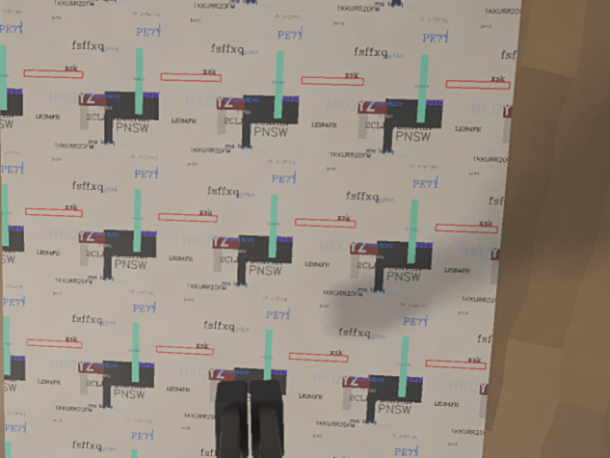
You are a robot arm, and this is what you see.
1. With depth held fixed, what translation aligns the gripper with the sheet of paper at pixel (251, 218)?
Right 2 mm, up 62 mm
2. With depth held fixed, what translation aligns the gripper with the spot at pixel (190, 344)?
Left 25 mm, up 7 mm
3. With depth held fixed, what translation aligns the gripper with the spot at pixel (325, 142)?
Right 32 mm, up 93 mm
4. With depth held fixed, what translation aligns the gripper with the spot at pixel (251, 11)?
Right 2 mm, up 145 mm
5. After a 80 mm push forward along its pointing axis, is the end effector still shy of the sheet of paper? Write 1 for yes and 0 for no.
0
